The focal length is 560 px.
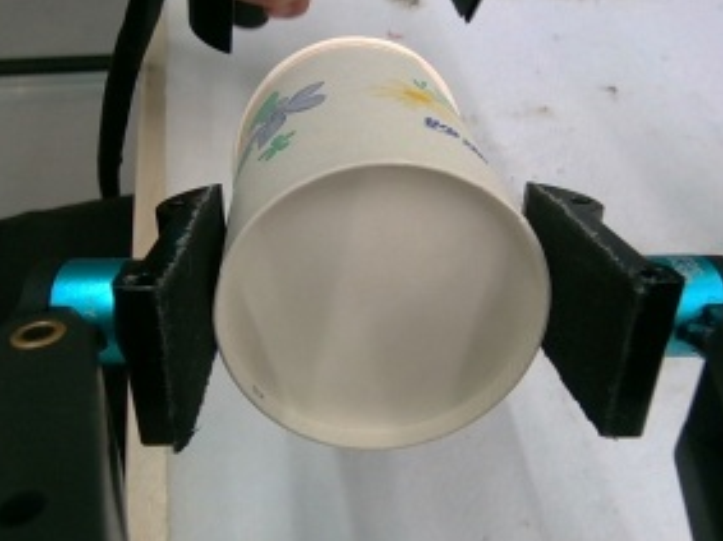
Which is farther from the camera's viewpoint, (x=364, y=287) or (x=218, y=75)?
(x=218, y=75)

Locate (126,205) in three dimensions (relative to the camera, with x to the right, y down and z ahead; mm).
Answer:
(-176, -49, 406)

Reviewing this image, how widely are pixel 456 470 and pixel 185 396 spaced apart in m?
0.133

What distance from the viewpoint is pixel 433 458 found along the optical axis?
191 mm

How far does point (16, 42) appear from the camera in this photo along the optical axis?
136.7cm

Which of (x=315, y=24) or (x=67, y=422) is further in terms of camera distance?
(x=315, y=24)

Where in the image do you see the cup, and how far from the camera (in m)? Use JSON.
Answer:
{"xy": [376, 307], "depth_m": 0.081}

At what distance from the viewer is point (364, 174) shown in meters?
0.071

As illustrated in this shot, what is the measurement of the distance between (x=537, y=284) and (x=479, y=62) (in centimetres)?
29.7

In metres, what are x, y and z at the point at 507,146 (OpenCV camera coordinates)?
(0.076, -0.065, 0.294)

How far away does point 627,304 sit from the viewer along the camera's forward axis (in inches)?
2.92

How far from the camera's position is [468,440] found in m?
0.196

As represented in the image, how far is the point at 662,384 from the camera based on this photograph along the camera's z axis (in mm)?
214

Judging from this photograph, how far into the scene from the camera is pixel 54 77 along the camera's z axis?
1.304 metres

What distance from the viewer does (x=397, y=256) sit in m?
0.078

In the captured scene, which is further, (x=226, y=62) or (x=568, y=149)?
(x=226, y=62)

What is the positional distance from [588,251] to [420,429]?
1.53 inches

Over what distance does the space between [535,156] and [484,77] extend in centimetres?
7.3
